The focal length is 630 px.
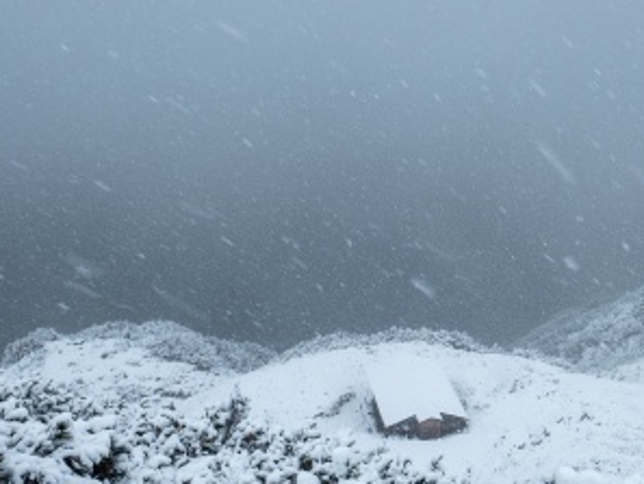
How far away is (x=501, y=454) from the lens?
2290 cm

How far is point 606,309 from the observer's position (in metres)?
51.4

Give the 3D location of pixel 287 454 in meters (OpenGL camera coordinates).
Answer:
(-0.66, -4.45, -13.13)

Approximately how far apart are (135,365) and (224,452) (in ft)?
86.2

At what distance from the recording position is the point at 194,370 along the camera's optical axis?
36934 millimetres

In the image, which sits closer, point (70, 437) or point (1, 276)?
point (70, 437)

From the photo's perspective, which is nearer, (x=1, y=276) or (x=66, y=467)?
(x=66, y=467)

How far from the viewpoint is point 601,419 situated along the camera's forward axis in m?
23.0

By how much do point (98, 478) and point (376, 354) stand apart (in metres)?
24.4

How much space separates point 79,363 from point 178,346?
5.84 metres

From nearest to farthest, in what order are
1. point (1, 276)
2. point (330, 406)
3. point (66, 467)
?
1. point (66, 467)
2. point (330, 406)
3. point (1, 276)

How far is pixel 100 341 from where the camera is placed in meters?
41.1

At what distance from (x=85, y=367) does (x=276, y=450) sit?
27160 millimetres

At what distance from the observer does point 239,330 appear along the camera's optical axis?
5220 centimetres

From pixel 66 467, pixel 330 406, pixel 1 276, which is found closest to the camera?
pixel 66 467

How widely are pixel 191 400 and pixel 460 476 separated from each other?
15552mm

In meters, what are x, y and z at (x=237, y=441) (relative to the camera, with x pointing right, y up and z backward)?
(-1.78, -4.40, -13.92)

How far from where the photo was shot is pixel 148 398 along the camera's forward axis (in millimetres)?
31693

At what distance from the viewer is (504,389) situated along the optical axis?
29.0m

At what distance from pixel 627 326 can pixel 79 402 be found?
40.6m

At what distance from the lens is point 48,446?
32.1ft

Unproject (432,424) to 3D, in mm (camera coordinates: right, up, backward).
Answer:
(4611, -7502, -25330)
